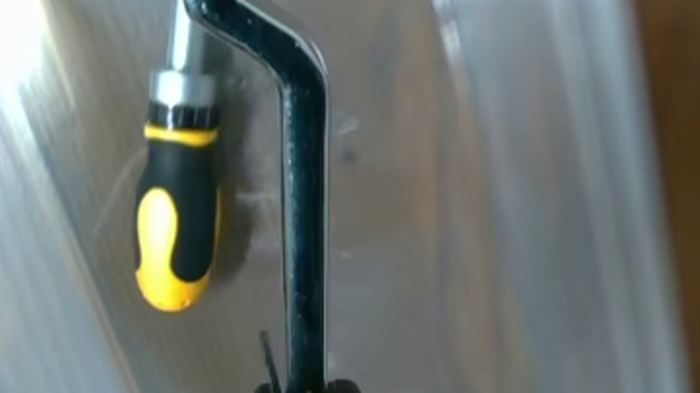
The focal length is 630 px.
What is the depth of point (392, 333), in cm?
25.7
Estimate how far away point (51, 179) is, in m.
0.24
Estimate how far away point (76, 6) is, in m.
0.22
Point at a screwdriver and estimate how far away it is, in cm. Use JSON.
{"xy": [177, 188], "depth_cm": 21.3}
